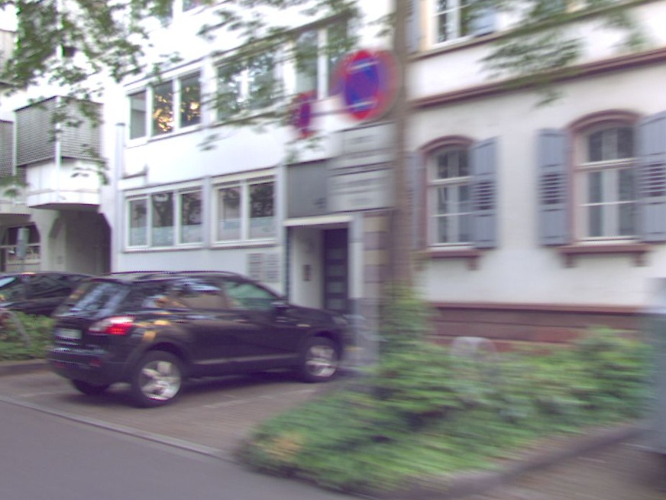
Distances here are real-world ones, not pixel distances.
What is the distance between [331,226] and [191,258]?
15.0 feet

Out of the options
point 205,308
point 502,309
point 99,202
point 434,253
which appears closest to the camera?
point 205,308

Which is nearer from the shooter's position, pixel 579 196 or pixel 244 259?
pixel 579 196

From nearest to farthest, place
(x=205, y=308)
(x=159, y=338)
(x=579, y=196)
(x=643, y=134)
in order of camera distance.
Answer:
1. (x=159, y=338)
2. (x=205, y=308)
3. (x=643, y=134)
4. (x=579, y=196)

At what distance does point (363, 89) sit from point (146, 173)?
617 inches

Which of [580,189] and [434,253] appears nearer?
[580,189]

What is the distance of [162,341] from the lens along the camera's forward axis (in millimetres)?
9478

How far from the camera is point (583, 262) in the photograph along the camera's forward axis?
37.1 ft

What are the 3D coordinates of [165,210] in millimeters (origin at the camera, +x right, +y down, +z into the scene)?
(-4797, -1103, 22622)

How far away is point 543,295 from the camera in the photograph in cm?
1181

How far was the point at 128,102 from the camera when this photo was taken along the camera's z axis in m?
21.8

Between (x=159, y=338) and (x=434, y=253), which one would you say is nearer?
(x=159, y=338)

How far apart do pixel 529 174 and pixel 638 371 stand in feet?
16.8

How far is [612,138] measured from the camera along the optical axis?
38.8ft

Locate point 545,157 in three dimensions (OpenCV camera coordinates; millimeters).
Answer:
(3364, -1412, 11767)

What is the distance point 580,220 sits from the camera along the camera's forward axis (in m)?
11.5

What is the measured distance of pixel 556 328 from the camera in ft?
38.2

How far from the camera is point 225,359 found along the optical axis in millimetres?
10038

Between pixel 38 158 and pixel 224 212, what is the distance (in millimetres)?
7288

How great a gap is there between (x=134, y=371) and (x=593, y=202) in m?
7.07

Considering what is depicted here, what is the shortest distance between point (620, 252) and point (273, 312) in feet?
16.7

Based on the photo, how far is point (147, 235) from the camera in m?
20.7

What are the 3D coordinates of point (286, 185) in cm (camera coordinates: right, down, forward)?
(-97, -135, 1665)
